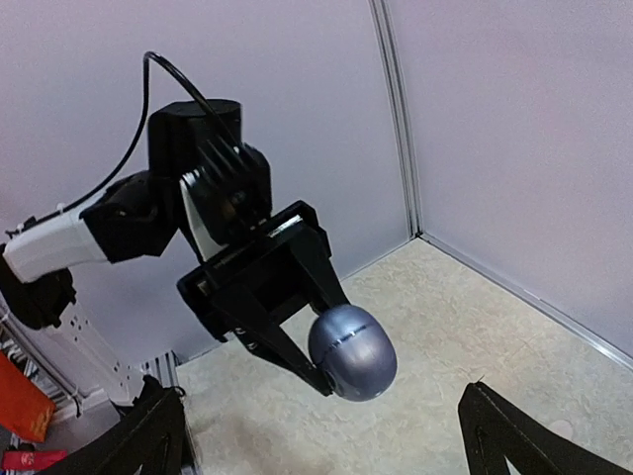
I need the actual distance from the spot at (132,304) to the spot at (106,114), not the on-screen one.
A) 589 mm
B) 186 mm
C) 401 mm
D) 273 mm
C)
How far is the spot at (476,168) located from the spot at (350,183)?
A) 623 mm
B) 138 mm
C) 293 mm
C)
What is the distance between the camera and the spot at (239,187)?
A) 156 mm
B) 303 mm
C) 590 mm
A)
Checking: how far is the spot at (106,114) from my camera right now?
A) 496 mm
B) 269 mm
A)
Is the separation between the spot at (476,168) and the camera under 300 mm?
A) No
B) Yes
A)
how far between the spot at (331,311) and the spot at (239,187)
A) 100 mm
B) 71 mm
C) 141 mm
B)
